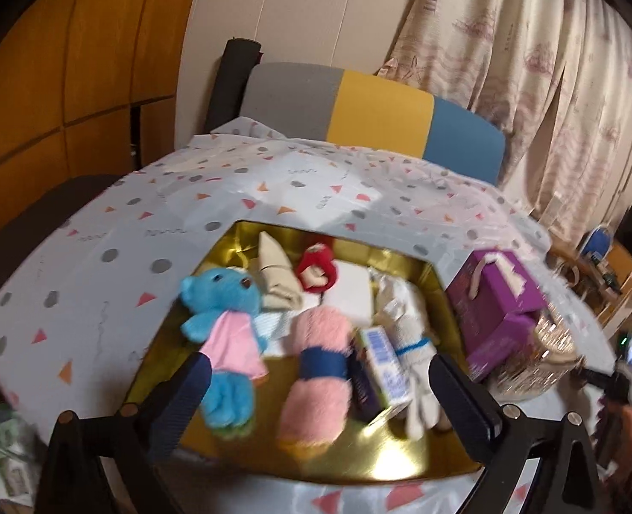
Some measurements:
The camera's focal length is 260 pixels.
(1) Which has the larger depth value, the spot at (500, 119) or the gold tin seen at (407, 461)?
Solution: spot at (500, 119)
(2) I want to know how far the spot at (363, 391) is from the gold tin seen at (407, 461). In mm, please.
Solution: 86
(3) What's the camera depth reading for the spot at (525, 187)? In mm, please.
Solution: 1013
(4) I'd like the distance from the camera to the spot at (363, 391). In mm, please.
Solution: 197
(5) Need to know if the spot at (387, 301) is further from the camera than the spot at (113, 215). Yes or no?
Solution: No
(6) Checking: how far is the spot at (528, 211) from my camera right now? In mm, please.
Solution: 993
